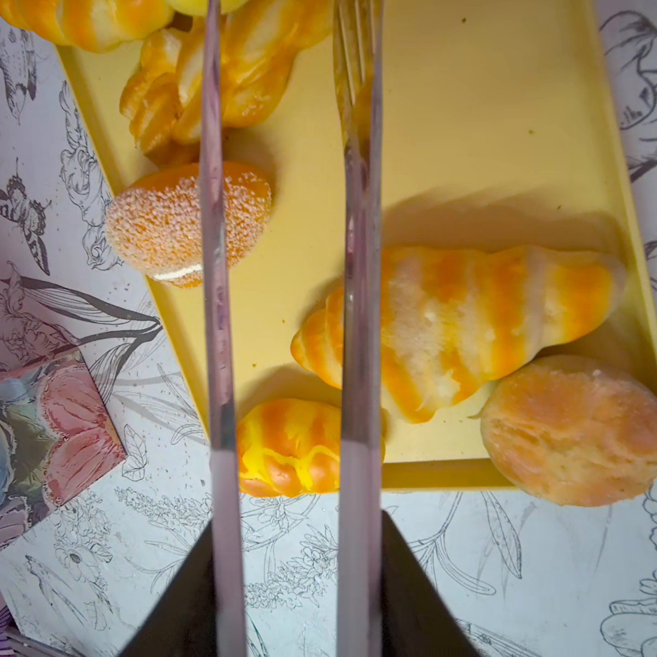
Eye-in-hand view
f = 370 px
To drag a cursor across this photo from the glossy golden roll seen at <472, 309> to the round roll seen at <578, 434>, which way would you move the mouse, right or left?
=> right
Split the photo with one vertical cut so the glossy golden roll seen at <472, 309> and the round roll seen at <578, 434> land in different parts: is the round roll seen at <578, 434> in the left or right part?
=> right
